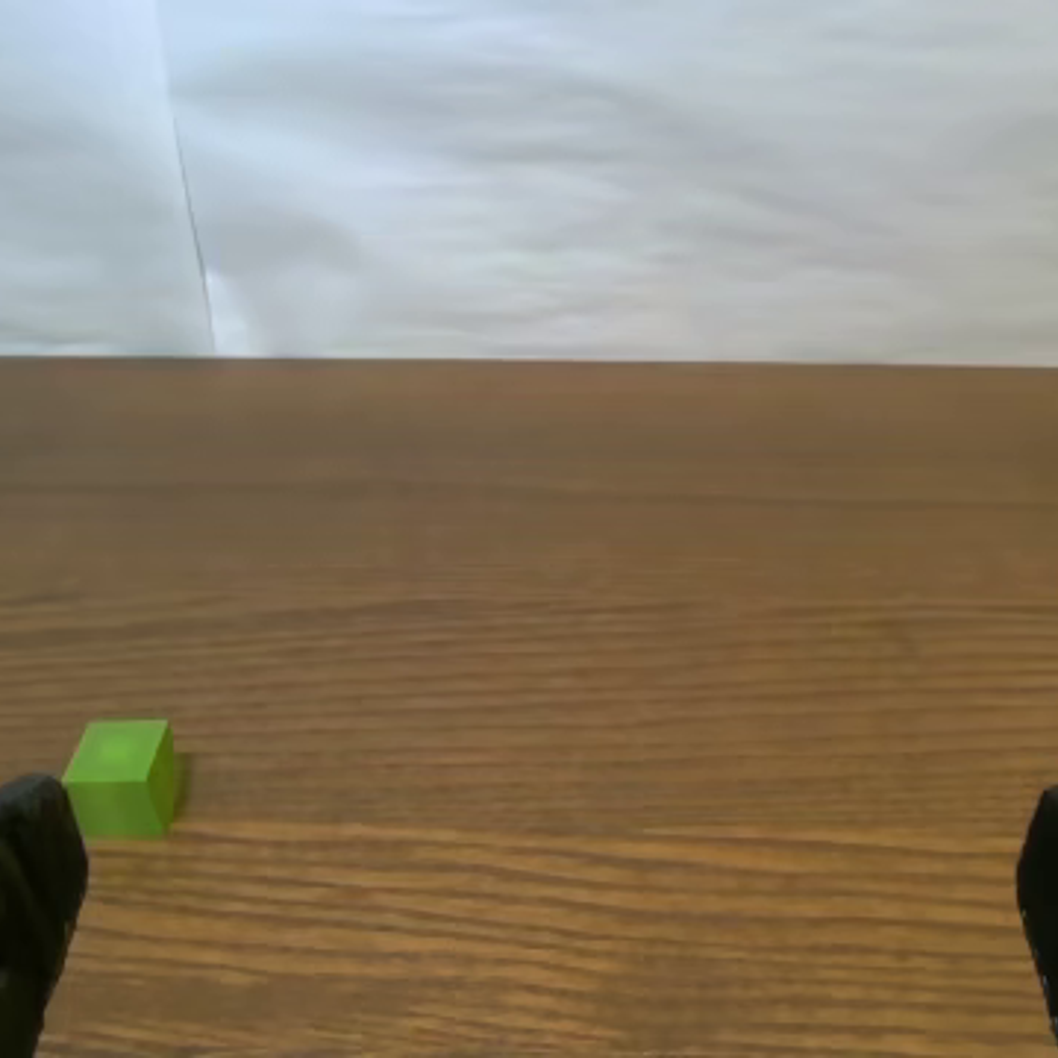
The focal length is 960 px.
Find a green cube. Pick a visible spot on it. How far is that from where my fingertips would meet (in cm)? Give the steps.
Where the fingertips would meet: pixel (555, 824), depth ≈ 9.8 cm
Green cube: pixel (127, 780), depth ≈ 29.1 cm
Forward = object depth − fingertip depth = 29.1 − 9.8 = 19.3 cm
Right of the fingertips ≈ -12.9 cm
Down from the fingertips ≈ 4.4 cm
Distance = √(forward² + right² + down²) = √(19.3² + (-12.9)² + 4.4²) = 23.6 cm
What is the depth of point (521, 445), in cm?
52.3
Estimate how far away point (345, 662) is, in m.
0.376
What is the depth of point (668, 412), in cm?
55.7
